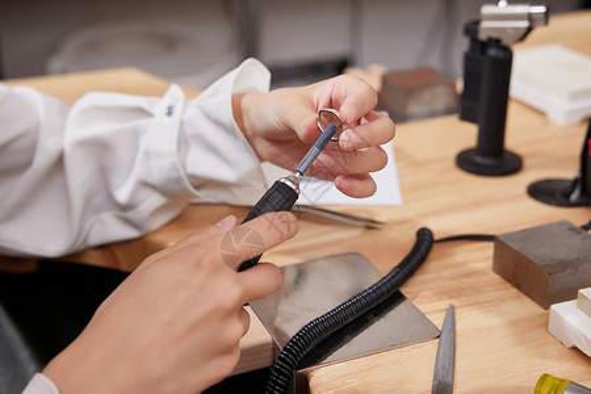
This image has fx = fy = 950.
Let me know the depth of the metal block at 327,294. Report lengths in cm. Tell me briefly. 69.3 cm.
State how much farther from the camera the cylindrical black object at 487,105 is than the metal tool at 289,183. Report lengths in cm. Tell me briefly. 24.0 cm farther.
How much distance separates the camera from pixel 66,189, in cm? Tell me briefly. Maybe 82.1 cm.
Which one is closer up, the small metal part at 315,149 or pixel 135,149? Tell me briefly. Going with the small metal part at 315,149.
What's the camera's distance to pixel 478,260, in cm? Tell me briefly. 73.3 cm, roughly.
